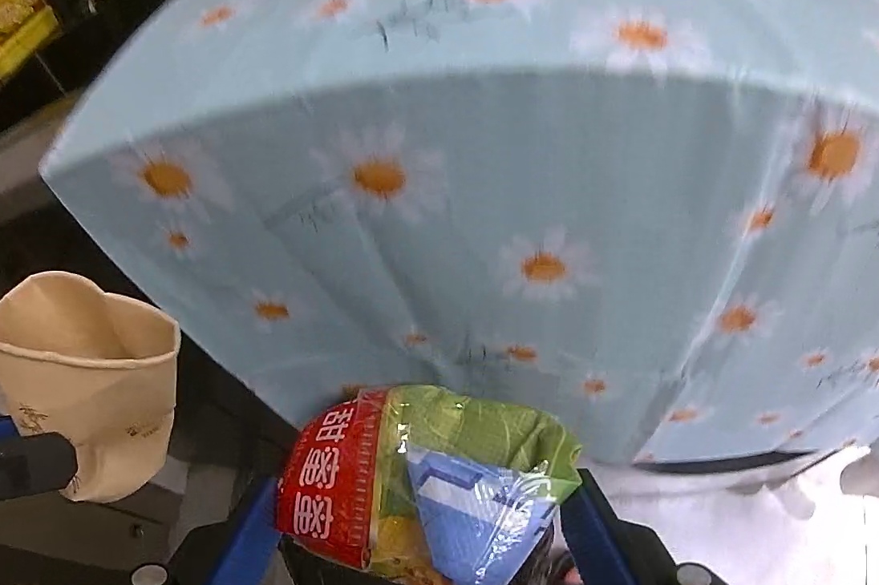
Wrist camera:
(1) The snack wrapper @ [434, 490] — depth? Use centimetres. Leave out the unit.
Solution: 10.1
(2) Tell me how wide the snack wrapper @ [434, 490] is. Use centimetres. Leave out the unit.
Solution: 4.4
